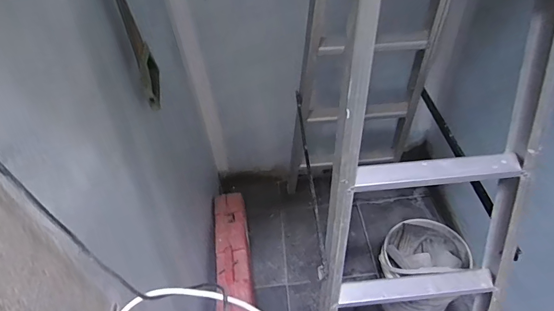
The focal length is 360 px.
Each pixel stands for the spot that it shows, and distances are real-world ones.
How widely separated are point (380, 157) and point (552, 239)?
72.9 cm

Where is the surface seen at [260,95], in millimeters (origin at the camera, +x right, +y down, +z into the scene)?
(-68, -258, 1573)

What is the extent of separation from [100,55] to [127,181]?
0.852ft

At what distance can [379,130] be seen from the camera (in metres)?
1.530

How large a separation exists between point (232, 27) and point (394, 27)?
2.033ft

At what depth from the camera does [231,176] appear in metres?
1.852

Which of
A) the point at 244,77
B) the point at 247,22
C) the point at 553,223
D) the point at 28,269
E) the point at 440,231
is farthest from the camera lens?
the point at 244,77

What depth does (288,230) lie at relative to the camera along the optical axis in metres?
1.662

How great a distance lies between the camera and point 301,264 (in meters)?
1.571

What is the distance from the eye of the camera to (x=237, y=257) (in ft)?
4.605

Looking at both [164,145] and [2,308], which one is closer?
[2,308]

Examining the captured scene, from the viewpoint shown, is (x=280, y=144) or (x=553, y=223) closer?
(x=553, y=223)

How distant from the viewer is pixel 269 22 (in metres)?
1.368

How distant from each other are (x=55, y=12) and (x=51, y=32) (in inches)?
1.48

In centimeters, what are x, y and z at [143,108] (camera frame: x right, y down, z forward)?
(-32.8, -11.6, 91.6)

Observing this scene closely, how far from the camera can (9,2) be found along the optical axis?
485mm

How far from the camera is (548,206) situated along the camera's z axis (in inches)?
38.52

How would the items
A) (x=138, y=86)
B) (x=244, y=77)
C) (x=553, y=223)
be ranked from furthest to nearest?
(x=244, y=77) > (x=553, y=223) > (x=138, y=86)

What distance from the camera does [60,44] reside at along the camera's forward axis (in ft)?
1.947

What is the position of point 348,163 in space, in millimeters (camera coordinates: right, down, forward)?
(127, 15, 634)

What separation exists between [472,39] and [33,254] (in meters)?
1.223

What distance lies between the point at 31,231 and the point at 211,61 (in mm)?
1119

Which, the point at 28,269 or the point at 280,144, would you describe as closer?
the point at 28,269
